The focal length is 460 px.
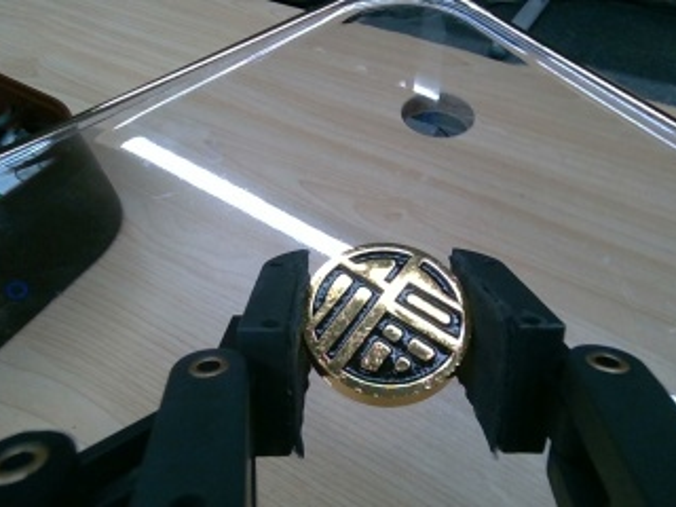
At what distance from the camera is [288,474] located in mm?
184

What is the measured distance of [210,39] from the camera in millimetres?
383

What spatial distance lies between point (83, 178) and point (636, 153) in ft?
1.059

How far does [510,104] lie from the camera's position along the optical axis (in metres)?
0.321

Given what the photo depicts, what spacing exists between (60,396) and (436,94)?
0.294 m

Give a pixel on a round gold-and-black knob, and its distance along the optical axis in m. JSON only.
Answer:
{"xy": [389, 322], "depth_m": 0.085}

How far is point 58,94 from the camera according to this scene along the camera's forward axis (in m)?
0.344

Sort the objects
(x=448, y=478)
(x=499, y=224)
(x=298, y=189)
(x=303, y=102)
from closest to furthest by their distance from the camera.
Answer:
(x=448, y=478) → (x=499, y=224) → (x=298, y=189) → (x=303, y=102)

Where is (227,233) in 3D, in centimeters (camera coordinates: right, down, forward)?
(-6.2, -1.1, 25.9)

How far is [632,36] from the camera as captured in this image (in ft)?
4.938

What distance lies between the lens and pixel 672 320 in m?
0.220

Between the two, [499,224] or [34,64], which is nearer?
[499,224]

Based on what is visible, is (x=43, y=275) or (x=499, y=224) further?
(x=499, y=224)

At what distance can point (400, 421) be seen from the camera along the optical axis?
0.195 m

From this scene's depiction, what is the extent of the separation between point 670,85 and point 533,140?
4.648 feet

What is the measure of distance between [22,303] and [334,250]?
155 millimetres

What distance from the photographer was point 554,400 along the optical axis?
0.070 metres

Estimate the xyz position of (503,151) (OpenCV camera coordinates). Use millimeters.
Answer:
(106, -66, 293)
